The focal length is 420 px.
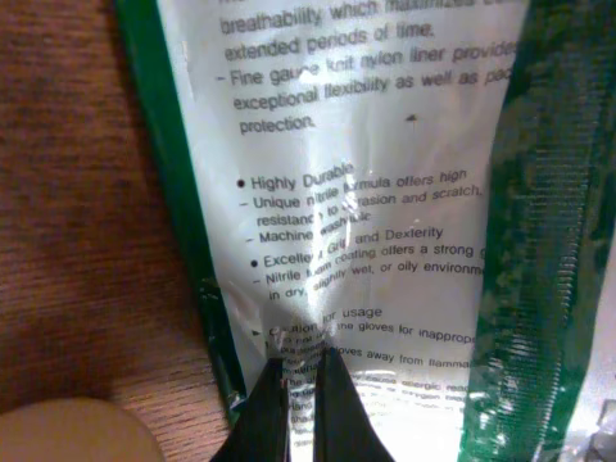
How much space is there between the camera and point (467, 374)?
10.0 cm

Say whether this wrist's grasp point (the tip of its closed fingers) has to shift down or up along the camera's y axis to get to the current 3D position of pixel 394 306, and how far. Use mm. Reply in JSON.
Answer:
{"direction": "up", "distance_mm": 17}

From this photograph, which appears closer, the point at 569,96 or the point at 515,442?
the point at 569,96

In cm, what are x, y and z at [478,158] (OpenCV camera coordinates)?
(3.3, -1.4, 8.3)

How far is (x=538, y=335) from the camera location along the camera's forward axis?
0.093 m

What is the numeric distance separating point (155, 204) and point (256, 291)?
26mm

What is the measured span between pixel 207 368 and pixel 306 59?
2.63 inches

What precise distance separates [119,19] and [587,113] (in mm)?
81

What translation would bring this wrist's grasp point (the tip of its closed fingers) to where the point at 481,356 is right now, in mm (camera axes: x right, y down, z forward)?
(45, -5, 3)

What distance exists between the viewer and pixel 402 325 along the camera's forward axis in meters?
0.095

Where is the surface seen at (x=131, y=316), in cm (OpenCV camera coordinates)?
(-3.4, 1.7, 8.0)

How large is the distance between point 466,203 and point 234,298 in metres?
0.051

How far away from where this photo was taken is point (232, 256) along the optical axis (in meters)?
0.080

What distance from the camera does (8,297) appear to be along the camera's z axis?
0.230 ft

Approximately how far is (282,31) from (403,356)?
7.3 centimetres

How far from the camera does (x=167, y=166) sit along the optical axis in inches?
2.78

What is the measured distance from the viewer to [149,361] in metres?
0.085

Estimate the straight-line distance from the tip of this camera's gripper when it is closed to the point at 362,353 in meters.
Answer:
0.018

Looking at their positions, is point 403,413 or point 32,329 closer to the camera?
point 32,329

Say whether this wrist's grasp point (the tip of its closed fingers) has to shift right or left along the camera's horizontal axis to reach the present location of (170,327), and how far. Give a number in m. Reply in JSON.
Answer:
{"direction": "left", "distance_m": 0.023}

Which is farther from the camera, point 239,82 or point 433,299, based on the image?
point 433,299

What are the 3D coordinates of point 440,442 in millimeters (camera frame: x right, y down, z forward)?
(35, 55, 109)

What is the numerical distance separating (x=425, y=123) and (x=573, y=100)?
2.6 centimetres

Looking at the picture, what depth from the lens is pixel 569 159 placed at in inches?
3.15

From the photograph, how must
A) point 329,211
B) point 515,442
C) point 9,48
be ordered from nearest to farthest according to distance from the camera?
1. point 9,48
2. point 329,211
3. point 515,442

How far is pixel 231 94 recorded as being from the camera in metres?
0.068

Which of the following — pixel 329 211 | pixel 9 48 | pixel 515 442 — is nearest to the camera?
pixel 9 48
